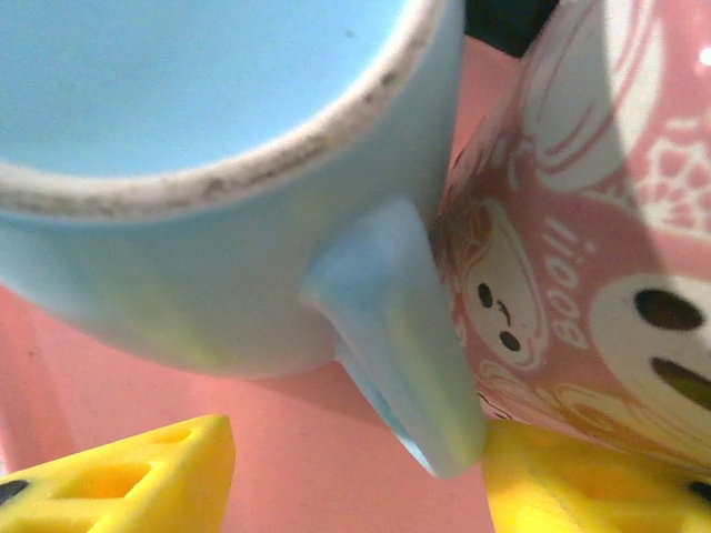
Name the horizontal side of the blue mug, as seen in the picture, where the gripper is. Answer: right
If the robot picked up the handle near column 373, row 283 and carried it to the pink tray near column 322, row 466, would that object end up farther from the camera or closer to it than where it started? Answer: farther
With respect to the camera, is the pink tray near column 322, row 466 moved farther or closer when it's brought to the blue mug? Answer: closer
Is the tool center point of the end effector to the right of the pink tray near column 322, row 466? Answer: yep
Looking at the picture, would you say the handle is left or right of the blue mug? Answer: right
Toward the pink tray near column 322, row 466, does the blue mug need to move up or down in the image? Answer: down
If the robot picked up the pink tray near column 322, row 466 and carried it over to the handle, would it move up or down in the image? Answer: up
